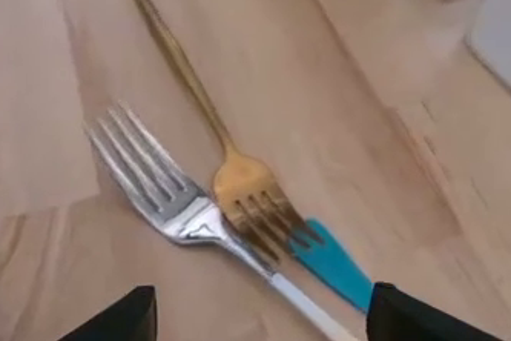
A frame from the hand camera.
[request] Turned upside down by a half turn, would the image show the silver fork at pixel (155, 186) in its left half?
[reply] no
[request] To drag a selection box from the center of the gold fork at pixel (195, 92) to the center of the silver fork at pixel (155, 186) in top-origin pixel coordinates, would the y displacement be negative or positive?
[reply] positive
